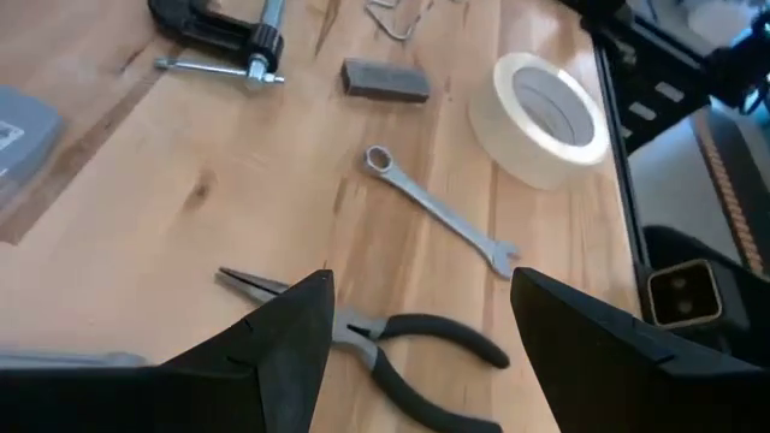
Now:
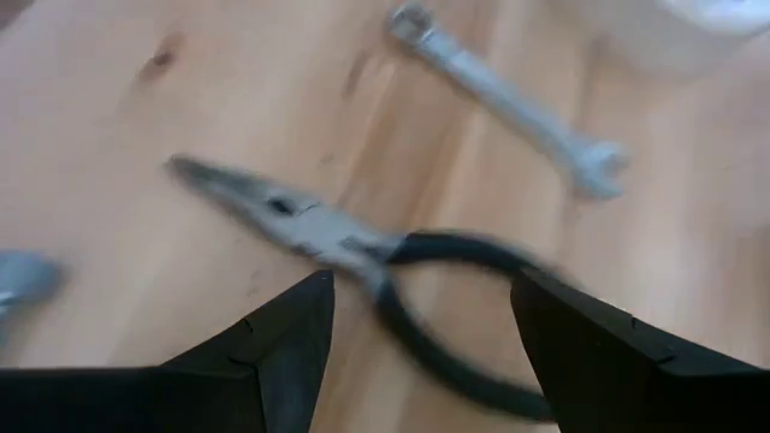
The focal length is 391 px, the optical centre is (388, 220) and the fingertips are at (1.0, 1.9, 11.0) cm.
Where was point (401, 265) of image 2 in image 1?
[384, 340]
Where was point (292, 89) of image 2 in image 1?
[297, 210]
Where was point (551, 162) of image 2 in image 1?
[475, 256]
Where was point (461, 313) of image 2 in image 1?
[425, 372]
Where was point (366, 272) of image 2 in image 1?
[363, 346]
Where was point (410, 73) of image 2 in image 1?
[378, 194]
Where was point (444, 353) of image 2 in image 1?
[417, 400]
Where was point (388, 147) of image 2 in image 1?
[367, 252]
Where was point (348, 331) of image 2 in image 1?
[351, 391]
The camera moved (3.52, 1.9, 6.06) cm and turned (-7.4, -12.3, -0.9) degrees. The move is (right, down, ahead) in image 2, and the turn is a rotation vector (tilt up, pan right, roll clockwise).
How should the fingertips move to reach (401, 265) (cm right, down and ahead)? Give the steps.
Same point in image 1: (384, 340)
Lens distortion: small
Without the rotation = (384, 340) rotated by (7.4, 12.3, 0.9) degrees = (466, 289)
Shift in x = 466 - 401 = 65 px
Pixels from centre = 466 - 388 = 78 px
Depth = (focal length * move right - pixels from centre * move ahead) / shift = (391 * 3.52 - 78 * 6.06) / 65 = (1376.32 - 472.68) / 65 = 903.64 / 65 = 13.9 cm
Right of the camera = (x - centre x) * depth / focal length = (401 - 388) * 13.9 / 391 = 0.5 cm
Down from the camera = (y - centre y) * depth / focal length = (265 - 220) * 13.9 / 391 = 1.6 cm
Offset = (right, down, depth) - fingertips = (0.5, 1.6, 13.9) - (1.0, 1.9, 11.0) = (-0.5, -0.3, 2.9) cm
Would the fingertips close on that exact spot? no
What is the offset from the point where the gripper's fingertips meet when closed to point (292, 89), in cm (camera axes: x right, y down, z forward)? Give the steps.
Same point in image 1: (297, 210)
Lens distortion: small
Without the rotation = (297, 210) rotated by (7.4, 12.3, 0.9) degrees = (383, 159)
Shift in x = 383 - 292 = 91 px
Pixels from centre = 383 - 388 = -5 px
Depth = (focal length * move right - pixels from centre * move ahead) / shift = (391 * 3.52 - (-5) * 6.06) / 91 = (1376.32 - (-30.3)) / 91 = 1406.62 / 91 = 15.5 cm
Right of the camera = (x - centre x) * depth / focal length = (292 - 388) * 15.5 / 391 = -3.8 cm
Down from the camera = (y - centre y) * depth / focal length = (89 - 220) * 15.5 / 391 = -5.2 cm
Offset = (right, down, depth) - fingertips = (-3.8, -5.2, 15.5) - (1.0, 1.9, 11.0) = (-4.8, -7.1, 4.5) cm
Would the fingertips close on that exact spot? no
